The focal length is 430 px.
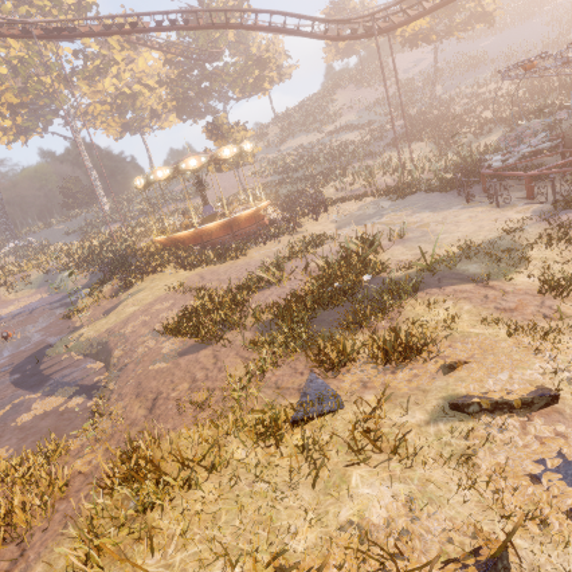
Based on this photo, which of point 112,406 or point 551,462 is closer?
point 551,462

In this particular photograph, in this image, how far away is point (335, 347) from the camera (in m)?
7.38

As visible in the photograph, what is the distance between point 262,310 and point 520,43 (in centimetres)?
5740

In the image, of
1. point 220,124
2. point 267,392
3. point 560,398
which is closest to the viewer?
point 560,398

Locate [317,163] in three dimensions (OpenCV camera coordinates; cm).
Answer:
(276, -1186, 4275)

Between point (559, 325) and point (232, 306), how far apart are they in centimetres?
728

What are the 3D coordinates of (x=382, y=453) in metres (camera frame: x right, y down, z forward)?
(1.11, 1.99, 5.23)

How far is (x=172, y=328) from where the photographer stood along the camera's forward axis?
445 inches

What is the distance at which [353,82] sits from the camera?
2764 inches

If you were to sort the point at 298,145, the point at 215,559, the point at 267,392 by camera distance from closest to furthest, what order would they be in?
the point at 215,559, the point at 267,392, the point at 298,145

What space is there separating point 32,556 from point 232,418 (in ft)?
10.5

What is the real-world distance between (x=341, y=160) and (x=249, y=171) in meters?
14.1

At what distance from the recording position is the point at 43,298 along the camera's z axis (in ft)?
93.6

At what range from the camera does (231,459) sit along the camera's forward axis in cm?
521

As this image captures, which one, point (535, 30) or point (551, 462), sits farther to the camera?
point (535, 30)

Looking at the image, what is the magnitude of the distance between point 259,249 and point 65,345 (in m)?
9.48

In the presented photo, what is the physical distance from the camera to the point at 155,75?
2266 inches

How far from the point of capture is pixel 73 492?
6.34 meters

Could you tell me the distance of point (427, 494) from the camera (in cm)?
454

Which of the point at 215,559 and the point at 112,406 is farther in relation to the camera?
the point at 112,406

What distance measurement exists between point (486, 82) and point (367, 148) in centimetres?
1589

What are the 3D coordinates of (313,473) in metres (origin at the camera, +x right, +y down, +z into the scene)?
(0.30, 2.22, 5.10)

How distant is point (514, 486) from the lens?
466 centimetres
